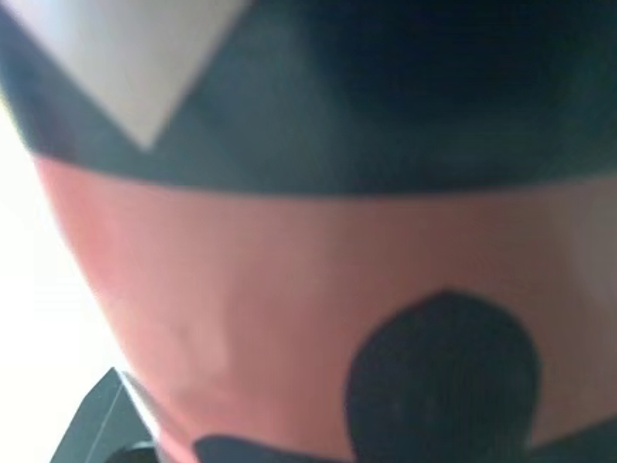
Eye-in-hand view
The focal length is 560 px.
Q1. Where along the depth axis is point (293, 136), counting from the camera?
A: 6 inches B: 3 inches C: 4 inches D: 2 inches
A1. D: 2 inches

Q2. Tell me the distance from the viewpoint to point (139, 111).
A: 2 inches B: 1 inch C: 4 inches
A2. A: 2 inches

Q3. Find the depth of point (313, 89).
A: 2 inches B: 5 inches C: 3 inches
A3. A: 2 inches

